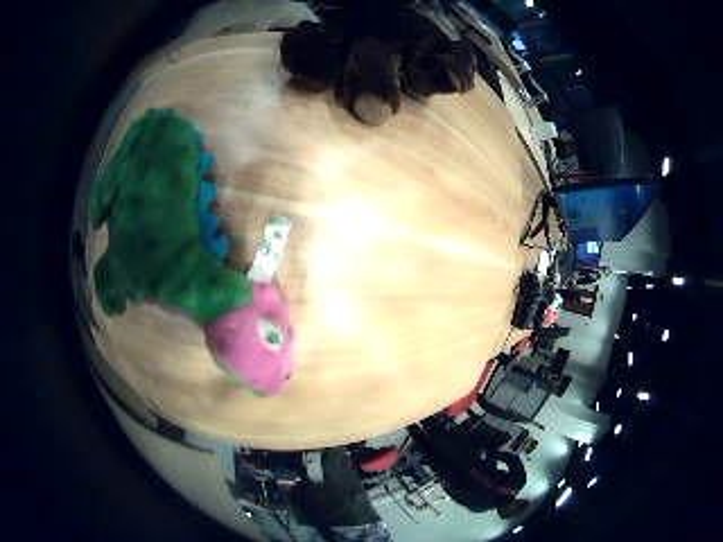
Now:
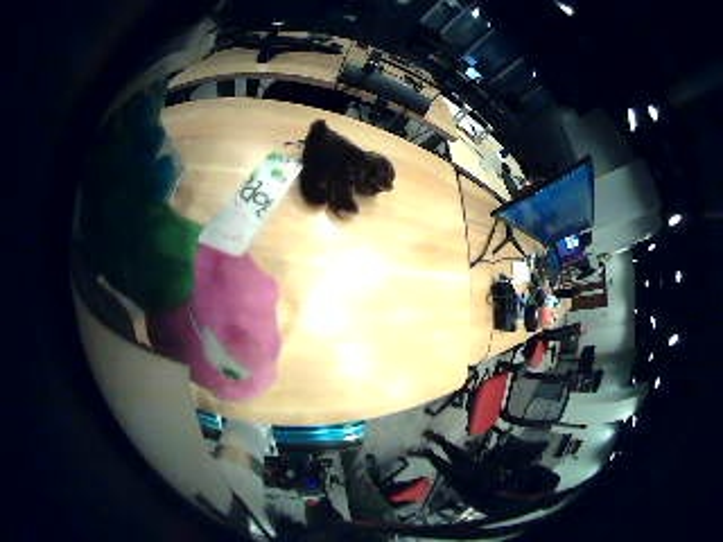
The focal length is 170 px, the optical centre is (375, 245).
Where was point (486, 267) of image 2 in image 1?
[523, 251]
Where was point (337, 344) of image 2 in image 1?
[327, 370]
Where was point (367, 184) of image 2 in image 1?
[429, 65]
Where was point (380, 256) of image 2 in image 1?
[425, 213]
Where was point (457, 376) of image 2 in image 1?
[471, 383]
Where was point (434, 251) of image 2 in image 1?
[493, 222]
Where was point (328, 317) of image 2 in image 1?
[312, 328]
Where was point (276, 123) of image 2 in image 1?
out of view
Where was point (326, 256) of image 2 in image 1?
[317, 197]
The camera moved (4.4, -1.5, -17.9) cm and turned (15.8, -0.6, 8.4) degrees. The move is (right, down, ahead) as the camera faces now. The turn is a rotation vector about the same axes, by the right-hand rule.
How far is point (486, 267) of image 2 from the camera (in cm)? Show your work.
In image 1: (523, 251)
Lens distortion: too large to triangulate
Estimated depth ≈ 59.5 cm
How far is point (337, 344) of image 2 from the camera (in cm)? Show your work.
In image 1: (327, 370)
Lens distortion: too large to triangulate
Estimated depth ≈ 28.4 cm
